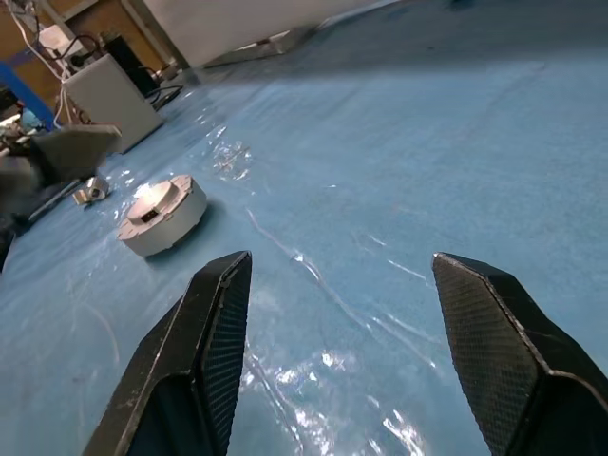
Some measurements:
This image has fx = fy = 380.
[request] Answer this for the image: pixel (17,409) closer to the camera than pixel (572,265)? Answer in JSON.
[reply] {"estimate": false}
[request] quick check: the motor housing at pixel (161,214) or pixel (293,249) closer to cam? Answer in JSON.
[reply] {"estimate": "pixel (293,249)"}
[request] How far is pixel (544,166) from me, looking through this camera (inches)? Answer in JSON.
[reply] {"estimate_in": 7.5}
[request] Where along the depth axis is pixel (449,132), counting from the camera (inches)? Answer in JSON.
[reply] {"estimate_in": 10.0}
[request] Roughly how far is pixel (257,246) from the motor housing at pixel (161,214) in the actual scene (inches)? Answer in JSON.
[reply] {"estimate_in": 4.3}
